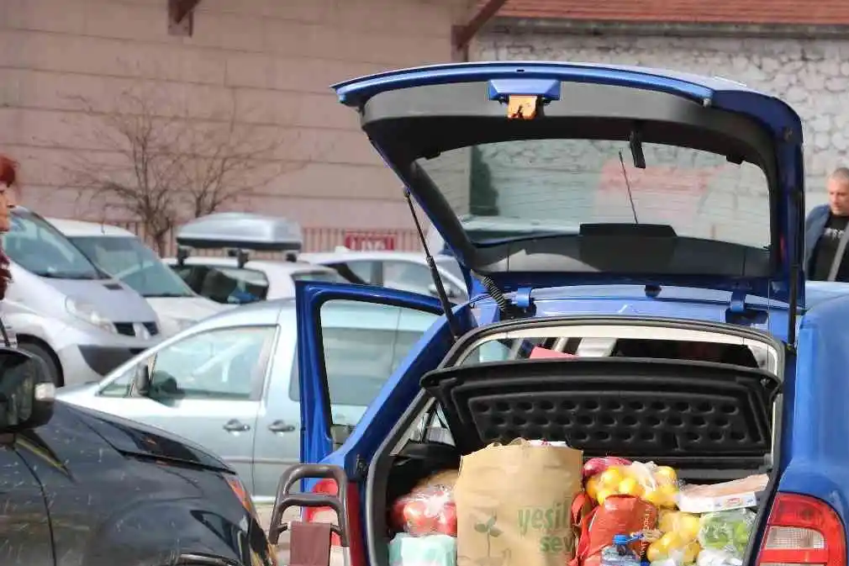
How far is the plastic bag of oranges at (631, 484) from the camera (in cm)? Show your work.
Endpoints: (586, 480), (678, 487)
Real size ~ 26.8 cm
Apparent size = sqrt((678 - 586)**2 + (487 - 480)**2) = 92 px
Focal length ~ 3860 px
Distance from the camera = focal length * real size / apparent size = 3860 * 26.8 / 92 = 1124.4 cm
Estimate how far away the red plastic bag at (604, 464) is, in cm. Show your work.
Endpoints: (583, 479), (630, 460)
Real size ~ 15.1 cm
Apparent size = sqrt((630 - 583)**2 + (479 - 460)**2) = 51 px
Distance from the camera = focal length * real size / apparent size = 3860 * 15.1 / 51 = 1142.9 cm
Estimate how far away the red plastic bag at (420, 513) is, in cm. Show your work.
Endpoints: (392, 511), (455, 511)
Real size ~ 18.2 cm
Apparent size = 455 - 392 = 63 px
Distance from the camera = focal length * real size / apparent size = 3860 * 18.2 / 63 = 1115.1 cm
